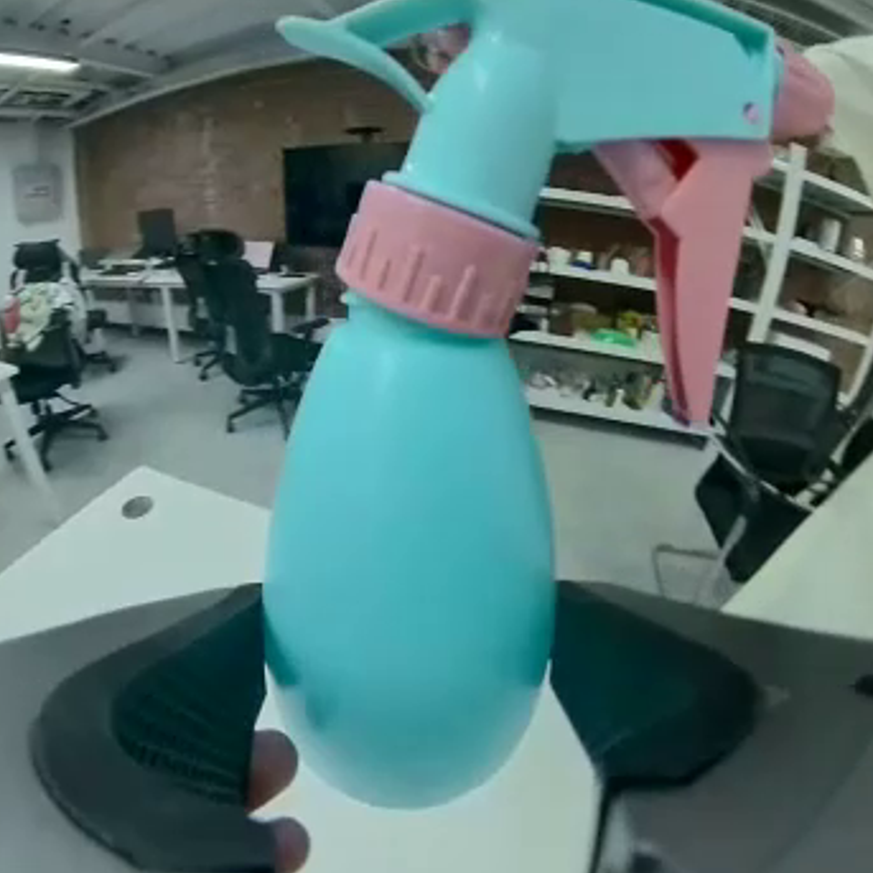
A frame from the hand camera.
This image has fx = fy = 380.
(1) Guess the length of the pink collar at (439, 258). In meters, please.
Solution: I'd guess 0.031 meters.
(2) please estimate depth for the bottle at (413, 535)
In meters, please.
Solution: Roughly 0.060 meters from the viewpoint.
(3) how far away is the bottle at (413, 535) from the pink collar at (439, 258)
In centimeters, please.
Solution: Around 4.4 centimeters, point to point.
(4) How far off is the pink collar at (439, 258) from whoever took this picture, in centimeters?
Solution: Close to 5.6 centimeters.
